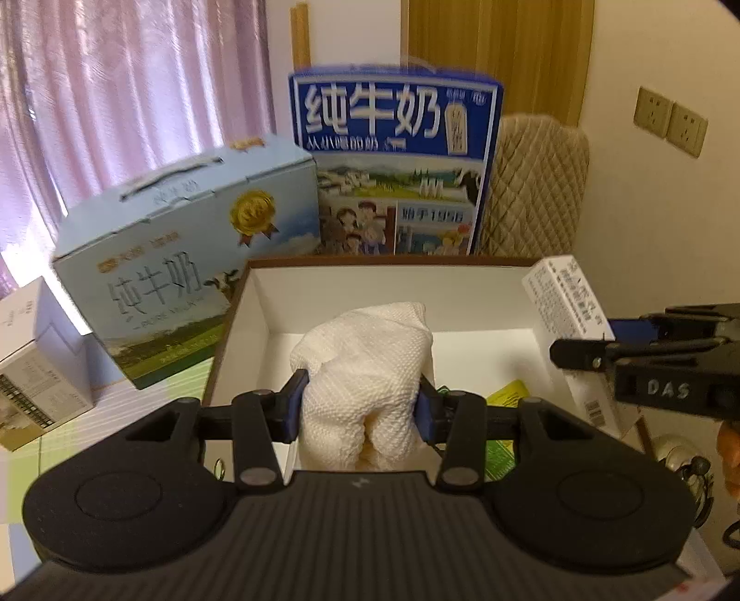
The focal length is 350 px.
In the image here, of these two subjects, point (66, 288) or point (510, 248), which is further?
point (510, 248)

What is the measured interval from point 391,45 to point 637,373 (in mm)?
485

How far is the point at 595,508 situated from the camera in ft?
0.14

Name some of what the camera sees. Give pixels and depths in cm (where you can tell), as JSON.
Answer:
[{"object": "pale blue milk carton case", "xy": [186, 278], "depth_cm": 30.6}, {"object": "small white box", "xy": [33, 360]}, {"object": "bunched white cloth", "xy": [366, 364], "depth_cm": 12.7}, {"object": "dark blue milk case", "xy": [398, 170], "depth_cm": 37.1}]

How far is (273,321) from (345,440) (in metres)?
0.30

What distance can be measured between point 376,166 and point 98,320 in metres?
0.34

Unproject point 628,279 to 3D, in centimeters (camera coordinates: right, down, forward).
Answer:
(64.1, -3.9, 65.0)

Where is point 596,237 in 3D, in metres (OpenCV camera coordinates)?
(0.582, -0.144, 0.705)

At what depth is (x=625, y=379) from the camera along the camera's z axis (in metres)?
0.12

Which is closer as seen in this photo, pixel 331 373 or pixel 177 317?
pixel 331 373

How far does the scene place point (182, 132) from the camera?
0.96m

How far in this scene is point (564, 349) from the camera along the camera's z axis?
0.593 feet

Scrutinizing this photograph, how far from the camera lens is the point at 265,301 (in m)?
0.37

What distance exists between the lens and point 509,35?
409 millimetres

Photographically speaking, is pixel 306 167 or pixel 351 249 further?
pixel 351 249

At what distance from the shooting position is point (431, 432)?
104 mm

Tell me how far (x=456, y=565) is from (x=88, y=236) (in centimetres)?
33.0

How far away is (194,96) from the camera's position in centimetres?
89.7
